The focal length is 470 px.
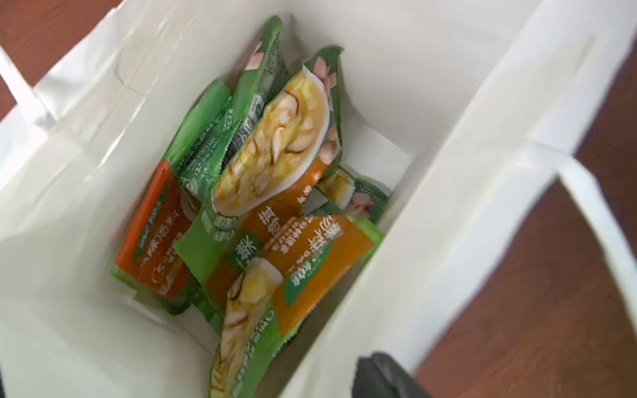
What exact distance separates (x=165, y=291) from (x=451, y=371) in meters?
0.201

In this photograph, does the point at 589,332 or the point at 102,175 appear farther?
the point at 589,332

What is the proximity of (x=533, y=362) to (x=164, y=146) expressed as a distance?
0.925ft

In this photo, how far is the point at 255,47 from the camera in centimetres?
25.8

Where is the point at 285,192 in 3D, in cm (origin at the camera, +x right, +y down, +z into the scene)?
(-2.1, -0.4, 27.7)

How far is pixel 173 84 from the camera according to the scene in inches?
7.96

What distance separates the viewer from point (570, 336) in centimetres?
38.4

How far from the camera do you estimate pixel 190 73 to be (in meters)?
0.214

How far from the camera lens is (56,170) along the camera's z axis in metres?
0.154

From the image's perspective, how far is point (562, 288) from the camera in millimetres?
389

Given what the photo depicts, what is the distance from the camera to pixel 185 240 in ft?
0.923

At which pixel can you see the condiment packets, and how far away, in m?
(259,199), 0.272 m

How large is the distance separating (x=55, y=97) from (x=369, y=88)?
212 millimetres

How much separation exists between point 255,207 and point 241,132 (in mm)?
45

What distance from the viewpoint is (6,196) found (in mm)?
140

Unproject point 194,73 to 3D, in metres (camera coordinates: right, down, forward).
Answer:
(-0.060, -0.056, 0.218)

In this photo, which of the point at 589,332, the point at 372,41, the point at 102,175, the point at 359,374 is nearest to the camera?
the point at 359,374

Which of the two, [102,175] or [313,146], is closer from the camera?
[102,175]
